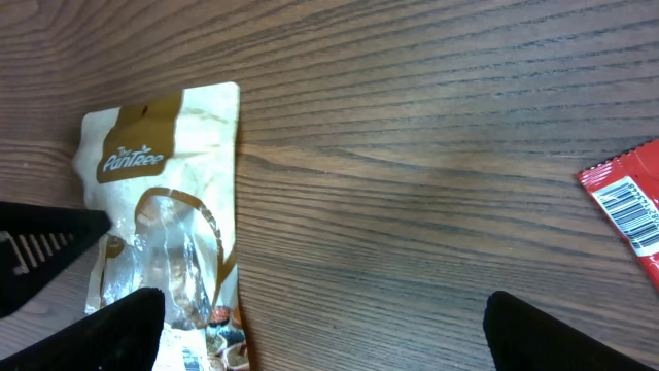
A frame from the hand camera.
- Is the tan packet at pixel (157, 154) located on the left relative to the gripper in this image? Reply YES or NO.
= YES
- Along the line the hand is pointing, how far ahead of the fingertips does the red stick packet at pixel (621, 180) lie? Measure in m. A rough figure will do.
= 0.07
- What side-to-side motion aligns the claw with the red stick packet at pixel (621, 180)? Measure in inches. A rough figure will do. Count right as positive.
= +5
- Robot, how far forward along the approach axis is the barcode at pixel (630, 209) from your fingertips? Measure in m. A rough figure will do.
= 0.06
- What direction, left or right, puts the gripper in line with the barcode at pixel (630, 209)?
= right
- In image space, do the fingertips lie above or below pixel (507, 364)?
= above
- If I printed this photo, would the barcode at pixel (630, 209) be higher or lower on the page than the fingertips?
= higher
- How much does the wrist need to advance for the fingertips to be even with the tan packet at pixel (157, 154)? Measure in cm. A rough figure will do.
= 15
